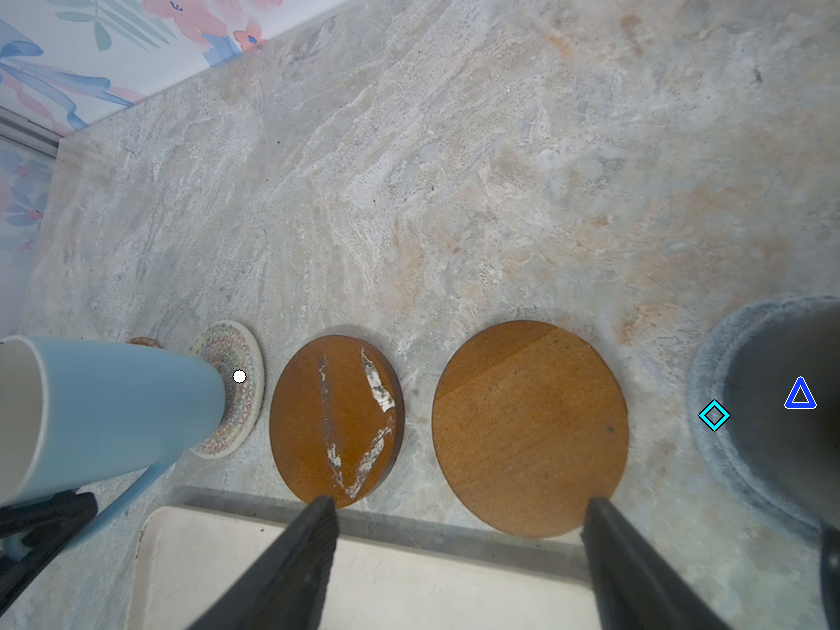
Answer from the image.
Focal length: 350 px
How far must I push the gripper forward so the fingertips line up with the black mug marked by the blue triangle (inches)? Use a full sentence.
Along where the gripper points, the separation between its tips and the black mug marked by the blue triangle is 0.8 inches.
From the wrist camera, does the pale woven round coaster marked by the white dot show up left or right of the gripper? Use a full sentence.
The lateral correction needed for the pale woven round coaster marked by the white dot is to the left.
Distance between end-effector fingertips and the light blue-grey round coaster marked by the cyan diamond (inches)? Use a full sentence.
From the fingertips, the distance to the light blue-grey round coaster marked by the cyan diamond comes to 5.7 inches.
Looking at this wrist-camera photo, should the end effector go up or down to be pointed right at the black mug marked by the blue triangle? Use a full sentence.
In the camera picture, the jaws need to travel toward the black mug marked by the blue triangle by going up.
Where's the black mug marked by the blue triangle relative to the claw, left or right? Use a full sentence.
With the gripper as reference, the black mug marked by the blue triangle sits to the right.
